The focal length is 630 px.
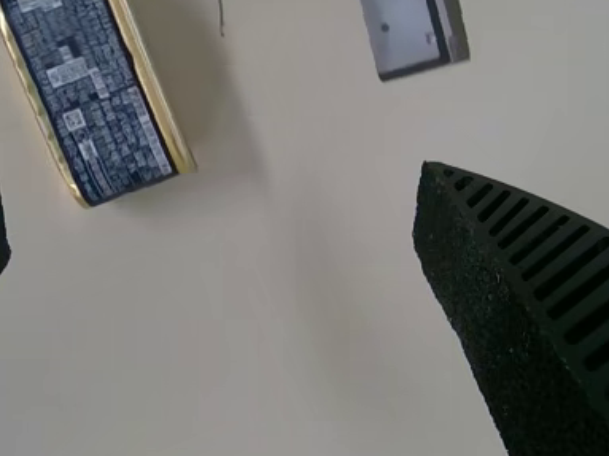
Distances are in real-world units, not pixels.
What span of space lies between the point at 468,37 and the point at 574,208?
11.2cm

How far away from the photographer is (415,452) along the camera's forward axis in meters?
0.35

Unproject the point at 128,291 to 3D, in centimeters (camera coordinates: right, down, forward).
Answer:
(-8.6, 3.1, 30.1)

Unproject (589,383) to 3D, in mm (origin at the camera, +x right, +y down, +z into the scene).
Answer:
(32, 18, 75)

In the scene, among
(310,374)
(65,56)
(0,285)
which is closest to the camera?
(65,56)

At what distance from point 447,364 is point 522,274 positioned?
26.8cm

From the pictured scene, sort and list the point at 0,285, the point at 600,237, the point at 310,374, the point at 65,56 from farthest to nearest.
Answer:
the point at 310,374 → the point at 0,285 → the point at 65,56 → the point at 600,237

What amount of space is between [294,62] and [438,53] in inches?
2.96

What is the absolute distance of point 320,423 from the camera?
1.102ft

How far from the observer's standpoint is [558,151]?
0.35 m

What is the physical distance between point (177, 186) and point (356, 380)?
0.457 ft

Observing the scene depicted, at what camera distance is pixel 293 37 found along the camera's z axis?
0.30m

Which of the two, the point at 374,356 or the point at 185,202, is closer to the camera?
the point at 185,202

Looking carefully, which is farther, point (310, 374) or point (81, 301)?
point (310, 374)

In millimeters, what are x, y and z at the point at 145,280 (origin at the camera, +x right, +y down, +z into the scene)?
(-78, 26, 302)

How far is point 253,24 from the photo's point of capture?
0.30 metres

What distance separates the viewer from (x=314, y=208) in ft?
1.04

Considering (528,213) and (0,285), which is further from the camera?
(0,285)

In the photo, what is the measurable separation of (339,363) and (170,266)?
10.2 centimetres

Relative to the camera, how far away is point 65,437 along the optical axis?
30.5 centimetres

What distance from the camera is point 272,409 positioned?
328 mm

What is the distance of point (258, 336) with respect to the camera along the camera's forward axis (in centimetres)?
32.0

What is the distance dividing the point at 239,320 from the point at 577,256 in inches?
9.40
